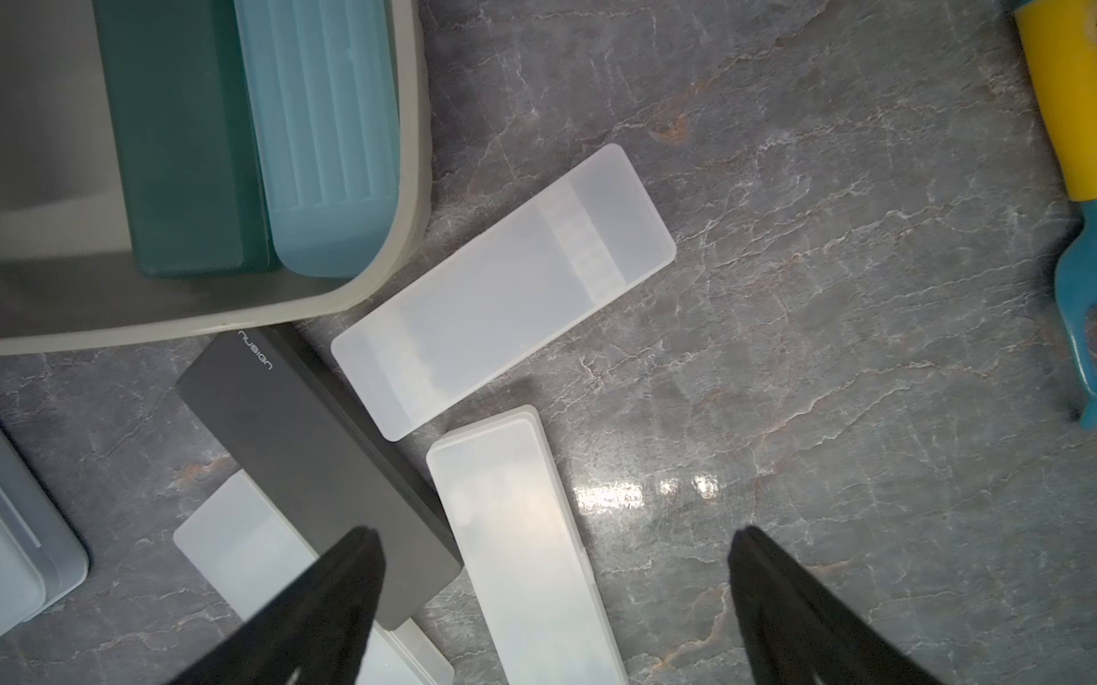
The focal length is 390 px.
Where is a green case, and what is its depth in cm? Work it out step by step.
Location: (169, 44)
Opposite edges: (116, 146), (252, 123)
Apparent size = √((252 − 116)² + (146 − 123)²) = 138 px
Physical size ≈ 7.1 cm
Distance = focal length × physical size ÷ apparent size = 390 × 7.1 ÷ 138 = 20.1 cm
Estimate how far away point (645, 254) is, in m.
0.203
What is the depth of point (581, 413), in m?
0.241
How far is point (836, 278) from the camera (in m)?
0.223
